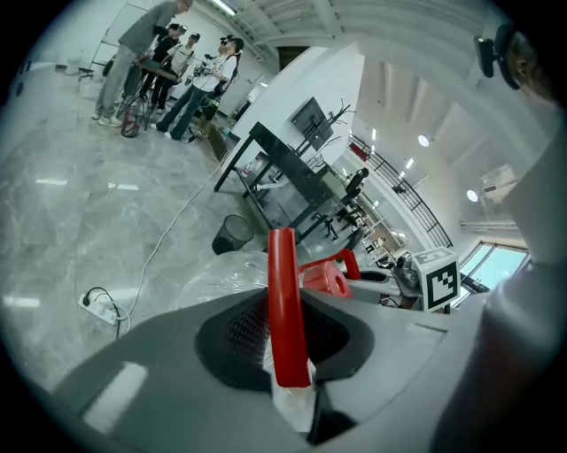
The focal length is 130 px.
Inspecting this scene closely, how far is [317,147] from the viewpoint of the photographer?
3.065m

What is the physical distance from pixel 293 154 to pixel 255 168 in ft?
3.260

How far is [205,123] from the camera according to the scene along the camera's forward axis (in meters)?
2.289

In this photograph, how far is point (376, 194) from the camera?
5490 mm

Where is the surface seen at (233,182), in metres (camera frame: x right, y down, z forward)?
(-0.691, -0.587, 1.793)

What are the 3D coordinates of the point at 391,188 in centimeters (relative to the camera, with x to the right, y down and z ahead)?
(491.9, -161.8, 492.4)

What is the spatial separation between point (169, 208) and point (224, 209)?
1.769 feet

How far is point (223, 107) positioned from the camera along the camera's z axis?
3.334 meters

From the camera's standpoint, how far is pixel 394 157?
15.794ft

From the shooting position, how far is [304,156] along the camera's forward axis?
127.24 inches

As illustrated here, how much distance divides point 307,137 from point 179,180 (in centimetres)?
267.2

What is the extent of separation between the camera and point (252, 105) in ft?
5.932

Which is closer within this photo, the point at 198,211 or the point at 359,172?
the point at 198,211

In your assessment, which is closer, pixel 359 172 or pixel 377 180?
pixel 359 172

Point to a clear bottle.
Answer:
(221,281)

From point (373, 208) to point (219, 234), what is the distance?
689.7cm

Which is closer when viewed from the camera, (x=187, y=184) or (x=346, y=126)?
(x=187, y=184)

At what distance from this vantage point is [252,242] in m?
1.291
